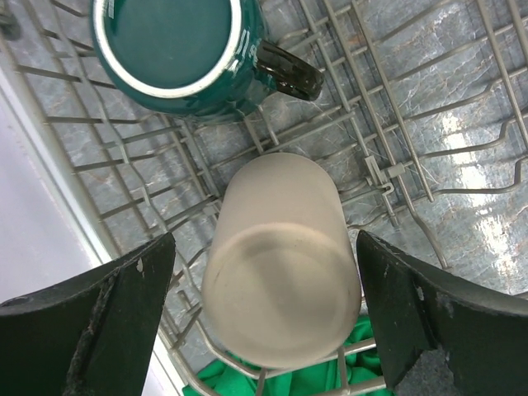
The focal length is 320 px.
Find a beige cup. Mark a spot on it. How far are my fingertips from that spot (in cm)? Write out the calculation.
Where the fingertips would meet: pixel (265, 239), depth ≈ 14.9 cm
Beige cup: pixel (280, 289), depth ≈ 11.6 cm
Ahead = object depth - fingertip depth = 11.6 - 14.9 = -3.3 cm
Right of the fingertips ≈ 0.6 cm
Down from the fingertips ≈ 1.4 cm
Total distance = √(ahead² + right² + down²) = √((-3.3)² + 0.6² + 1.4²) = 3.6 cm
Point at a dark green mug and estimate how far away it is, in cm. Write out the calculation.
Pixel: (173, 45)
Opposite edges: (100, 61), (304, 61)
Apparent size = 304 - 100 = 204 px
Real size ≈ 10.0 cm
Depth = focal length · real size / apparent size = 320 · 10.0 / 204 = 15.7 cm
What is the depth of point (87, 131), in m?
0.267
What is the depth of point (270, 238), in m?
0.114
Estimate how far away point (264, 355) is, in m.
0.123
